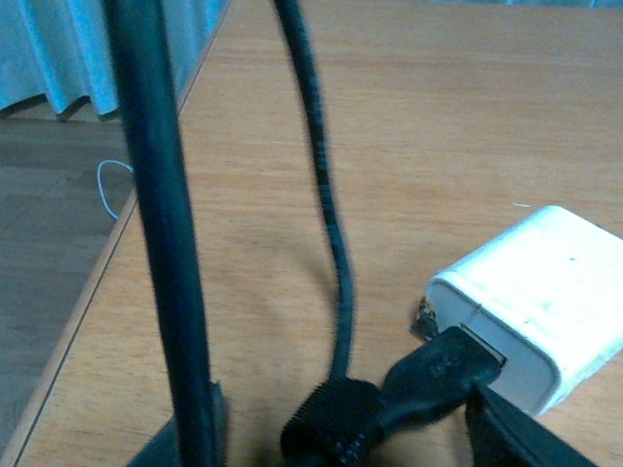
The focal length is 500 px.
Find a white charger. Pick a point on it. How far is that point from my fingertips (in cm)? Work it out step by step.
Where the fingertips would meet: pixel (332, 407), depth ~ 10.2 cm
White charger: pixel (557, 292), depth ~ 11.1 cm
Ahead = object depth - fingertip depth = 11.1 - 10.2 = 0.9 cm
Right of the fingertips ~ 5.1 cm
Down from the fingertips ~ -2.4 cm
Distance = sqrt(ahead**2 + right**2 + down**2) = sqrt(0.9**2 + 5.1**2 + (-2.4)**2) = 5.7 cm
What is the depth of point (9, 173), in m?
1.076
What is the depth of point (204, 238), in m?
0.157
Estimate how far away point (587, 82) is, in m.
0.256
